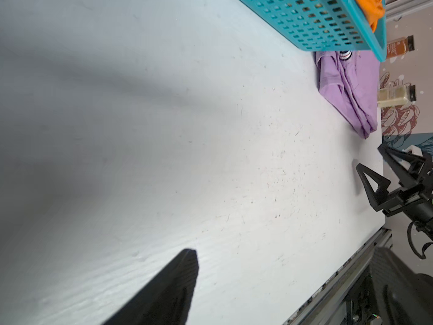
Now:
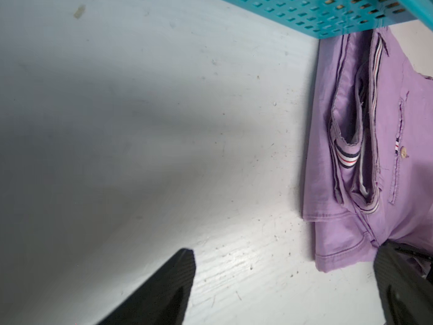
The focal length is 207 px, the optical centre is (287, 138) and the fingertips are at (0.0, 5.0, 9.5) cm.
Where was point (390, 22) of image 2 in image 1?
[353, 48]
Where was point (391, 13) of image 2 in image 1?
[354, 42]
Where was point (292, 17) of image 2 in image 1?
[293, 30]
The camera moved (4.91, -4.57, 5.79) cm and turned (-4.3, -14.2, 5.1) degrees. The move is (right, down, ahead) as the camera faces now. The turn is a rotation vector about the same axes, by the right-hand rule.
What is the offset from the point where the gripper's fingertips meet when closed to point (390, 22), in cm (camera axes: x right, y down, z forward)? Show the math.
In image 1: (353, 48)
Lens distortion: small
Without the rotation = (353, 48) rotated by (4.3, 14.2, -5.1) degrees = (409, 8)
Shift in x = 409 - 390 = 19 px
Pixels from centre = 409 - 287 = 122 px
Depth = (focal length · move right - pixels from centre · move ahead) / shift = (207 · 4.91 - 122 · 5.79) / 19 = (1016.37 - 706.38) / 19 = 309.99 / 19 = 16.3 cm
Right of the camera ≈ 8.2 cm
Down from the camera ≈ -8.6 cm
From the fingertips = (right, down, depth) - fingertips = (8.2, -8.6, 16.3) - (0.0, 5.0, 9.5) = (8.2, -13.6, 6.8) cm
Would the fingertips close on that exact spot? no
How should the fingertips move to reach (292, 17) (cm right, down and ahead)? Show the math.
In image 1: (293, 30)
Lens distortion: small
Without the rotation = (293, 30) rotated by (4.3, 14.2, -5.1) degrees = (336, 3)
Shift in x = 336 - 292 = 44 px
Pixels from centre = 336 - 287 = 49 px
Depth = (focal length · move right - pixels from centre · move ahead) / shift = (207 · 4.91 - 49 · 5.79) / 44 = (1016.37 - 283.71) / 44 = 732.66 / 44 = 16.7 cm
Right of the camera ≈ 0.4 cm
Down from the camera ≈ -9.2 cm
From the fingertips = (right, down, depth) - fingertips = (0.4, -9.2, 16.7) - (0.0, 5.0, 9.5) = (0.4, -14.2, 7.2) cm
Would the fingertips close on that exact spot? no
